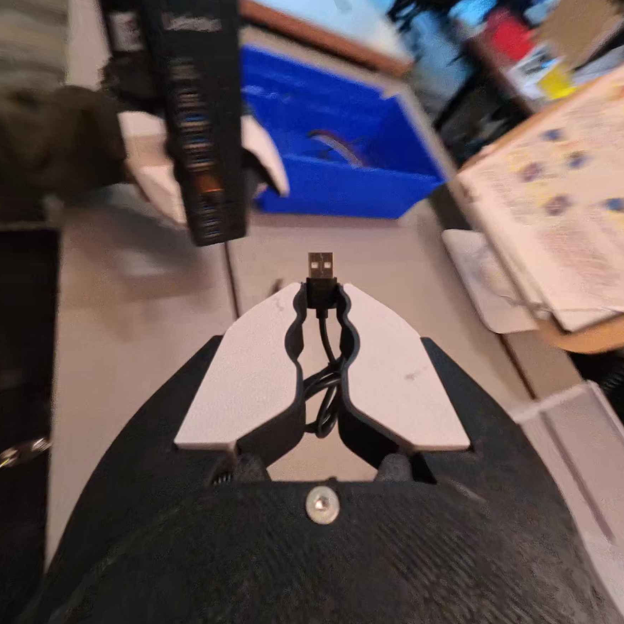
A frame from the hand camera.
In this photo, of the blue bin at column 350, row 186 and the spot at pixel column 191, row 194, the one closer to the camera is the spot at pixel column 191, row 194.
In this photo, of the spot at pixel column 497, row 8 and the grey table at column 147, row 315, the one closer to the camera is the grey table at column 147, row 315.
In this photo, of the spot at pixel column 617, row 482 and the spot at pixel column 71, row 411, the one closer to the camera is the spot at pixel column 71, row 411.
